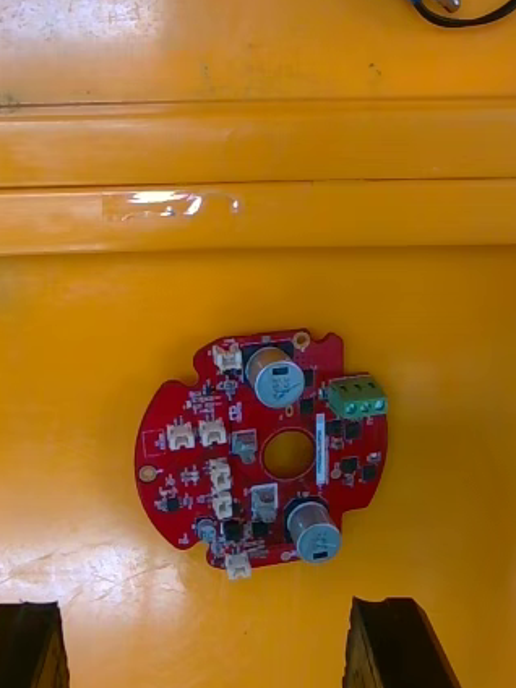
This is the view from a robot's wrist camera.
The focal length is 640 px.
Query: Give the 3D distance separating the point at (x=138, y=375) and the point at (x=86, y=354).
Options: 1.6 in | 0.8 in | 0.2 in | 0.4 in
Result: 0.8 in
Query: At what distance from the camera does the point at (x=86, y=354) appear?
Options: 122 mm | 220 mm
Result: 220 mm
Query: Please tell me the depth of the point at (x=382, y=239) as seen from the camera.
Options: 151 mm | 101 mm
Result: 151 mm
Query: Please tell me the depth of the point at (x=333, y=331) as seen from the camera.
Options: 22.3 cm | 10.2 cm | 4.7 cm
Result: 22.3 cm
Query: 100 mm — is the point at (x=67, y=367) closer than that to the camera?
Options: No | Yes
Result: No
